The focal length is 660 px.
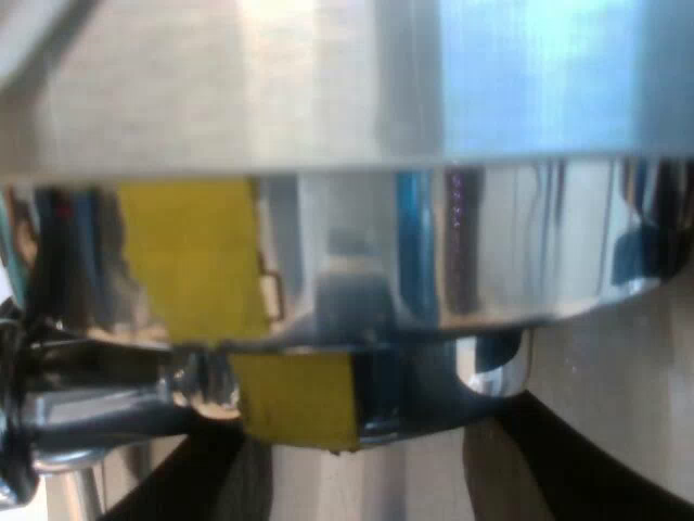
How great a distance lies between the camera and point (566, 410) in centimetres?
16.8

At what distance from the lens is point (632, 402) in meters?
0.165

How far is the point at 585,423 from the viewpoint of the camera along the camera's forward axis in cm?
16.8

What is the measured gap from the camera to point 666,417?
0.541 ft

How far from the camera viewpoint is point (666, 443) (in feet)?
0.541

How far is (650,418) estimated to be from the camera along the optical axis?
0.165 m

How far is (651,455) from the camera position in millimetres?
165
